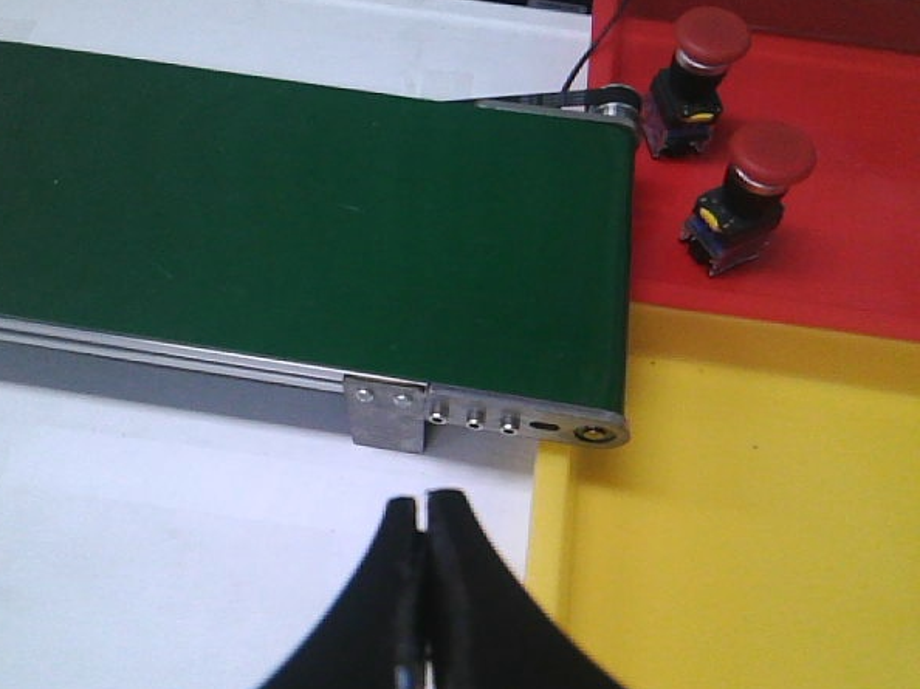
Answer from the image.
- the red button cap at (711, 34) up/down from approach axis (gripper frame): up: 8.2 centimeters
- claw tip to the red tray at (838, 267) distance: 37.6 centimeters
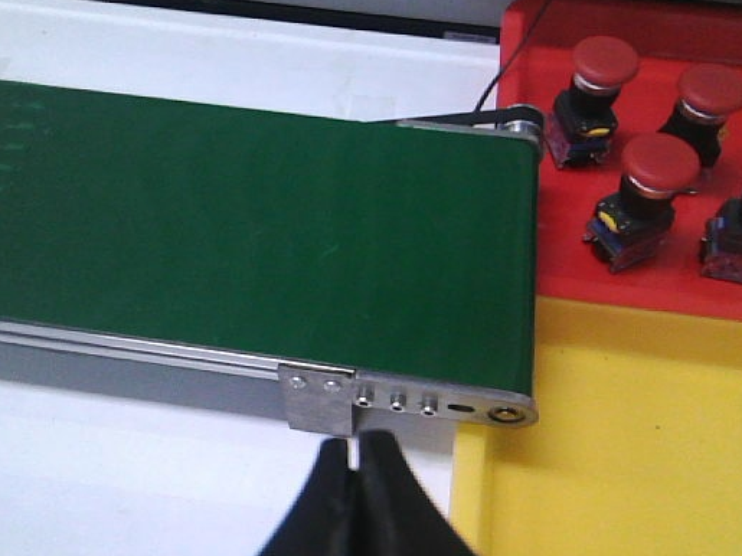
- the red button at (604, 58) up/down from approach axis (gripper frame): up: 5.6 centimeters
